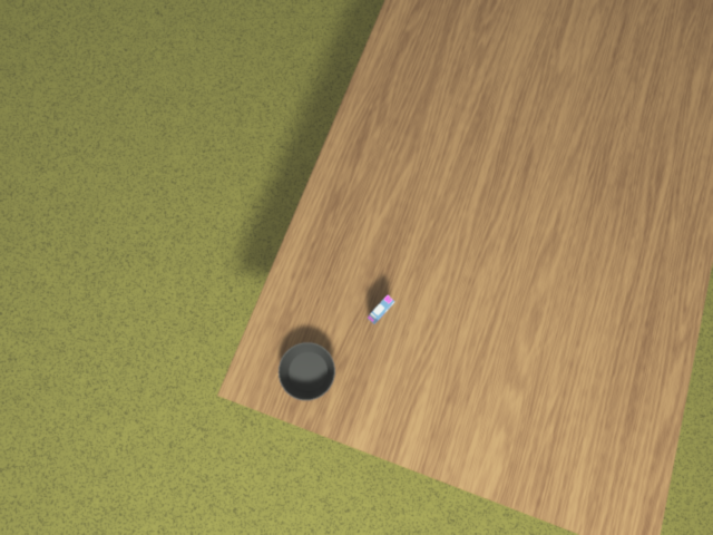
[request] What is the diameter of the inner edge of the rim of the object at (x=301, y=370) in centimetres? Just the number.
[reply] 9.6
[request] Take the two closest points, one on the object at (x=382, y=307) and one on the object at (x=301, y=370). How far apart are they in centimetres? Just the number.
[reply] 10.0
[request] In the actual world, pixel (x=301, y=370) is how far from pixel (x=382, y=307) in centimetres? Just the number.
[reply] 19.8
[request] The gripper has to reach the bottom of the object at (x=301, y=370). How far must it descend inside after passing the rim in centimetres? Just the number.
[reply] 5.3
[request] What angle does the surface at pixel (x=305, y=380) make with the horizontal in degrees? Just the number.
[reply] 0
